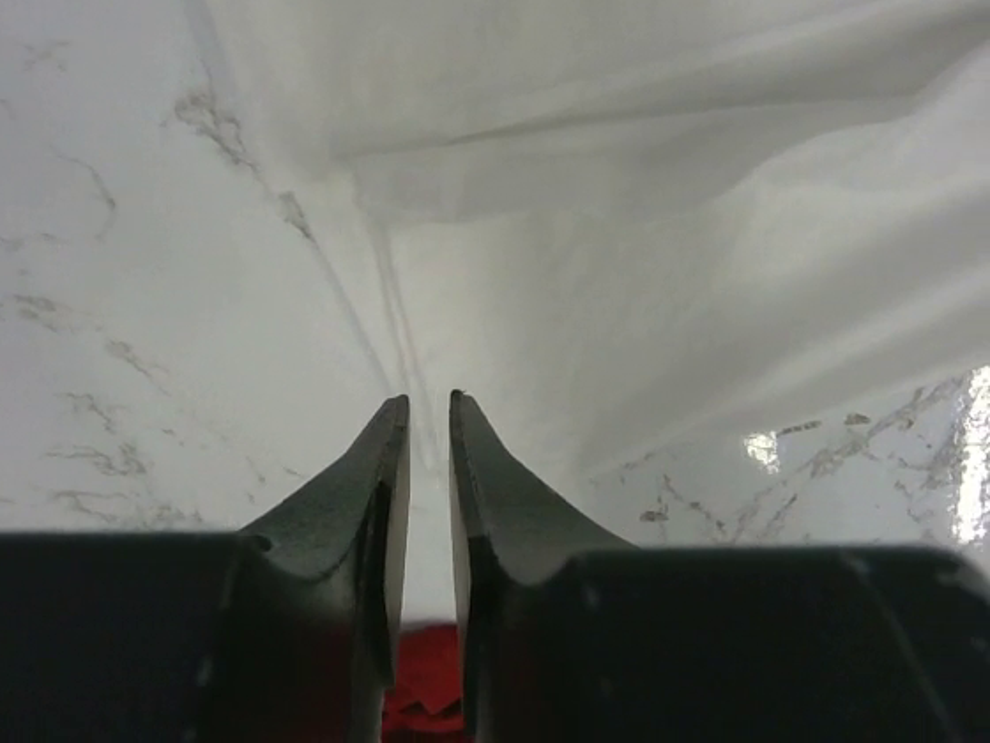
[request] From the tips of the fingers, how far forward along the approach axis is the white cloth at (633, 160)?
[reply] 7.7 centimetres
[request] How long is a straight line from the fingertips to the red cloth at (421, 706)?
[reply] 22.4 centimetres
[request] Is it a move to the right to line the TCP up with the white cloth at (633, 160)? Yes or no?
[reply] Yes
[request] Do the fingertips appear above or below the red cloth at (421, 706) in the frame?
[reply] Above
